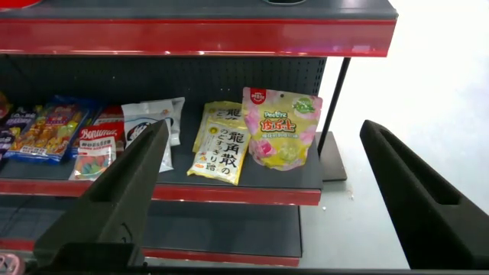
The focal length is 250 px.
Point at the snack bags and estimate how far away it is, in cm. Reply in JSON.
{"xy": [221, 149], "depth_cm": 66.1}
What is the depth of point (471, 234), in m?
0.069
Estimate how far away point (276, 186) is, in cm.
62.1
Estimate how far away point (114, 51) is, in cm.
30.6
